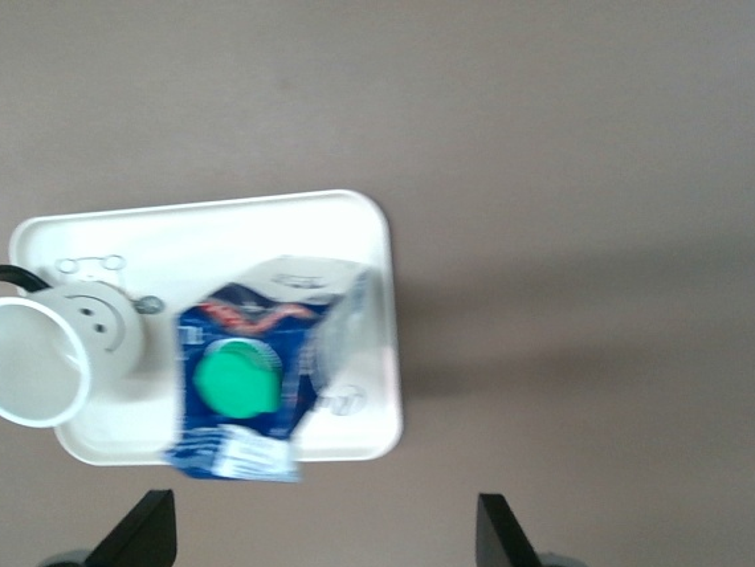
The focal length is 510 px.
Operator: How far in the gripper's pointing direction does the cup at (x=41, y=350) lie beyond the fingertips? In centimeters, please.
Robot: about 24.9 centimeters
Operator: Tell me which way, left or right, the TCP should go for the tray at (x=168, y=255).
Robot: left
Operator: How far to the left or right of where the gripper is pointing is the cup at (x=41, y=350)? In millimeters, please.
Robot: 247 millimeters left
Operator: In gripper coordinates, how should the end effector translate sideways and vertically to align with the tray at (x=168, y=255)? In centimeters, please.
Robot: 14.5 centimeters left, then 8.3 centimeters up
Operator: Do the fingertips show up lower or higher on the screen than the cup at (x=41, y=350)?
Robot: lower
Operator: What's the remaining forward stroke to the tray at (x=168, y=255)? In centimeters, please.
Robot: about 26.1 centimeters
